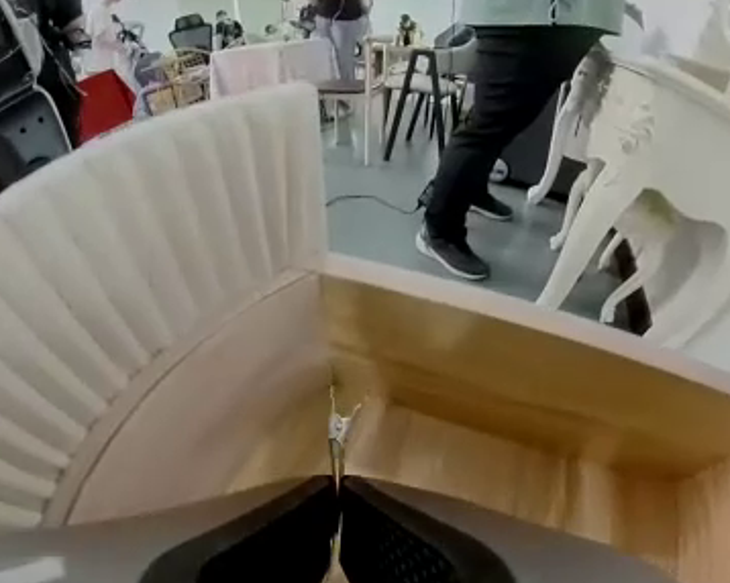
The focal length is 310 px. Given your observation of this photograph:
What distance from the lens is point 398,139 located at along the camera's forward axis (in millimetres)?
2032

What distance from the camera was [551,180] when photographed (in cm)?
130.7

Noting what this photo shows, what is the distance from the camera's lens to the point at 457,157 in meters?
0.88

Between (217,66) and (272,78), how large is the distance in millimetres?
513

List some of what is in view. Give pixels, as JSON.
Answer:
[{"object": "drawer", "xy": [590, 406]}]

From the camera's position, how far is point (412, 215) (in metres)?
1.34

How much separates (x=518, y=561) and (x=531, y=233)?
56.52 inches

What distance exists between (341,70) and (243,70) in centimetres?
71.6

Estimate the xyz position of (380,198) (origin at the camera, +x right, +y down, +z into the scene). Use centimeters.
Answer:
(7.3, -43.7, 144.2)

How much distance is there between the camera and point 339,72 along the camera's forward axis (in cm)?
213.2

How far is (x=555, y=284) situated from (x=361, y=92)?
51.49 inches

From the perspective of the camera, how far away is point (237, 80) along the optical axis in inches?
78.82

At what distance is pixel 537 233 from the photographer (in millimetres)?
1275

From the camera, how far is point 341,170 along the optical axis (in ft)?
5.50

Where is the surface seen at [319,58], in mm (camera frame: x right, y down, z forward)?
(-304, -1692, 1974)
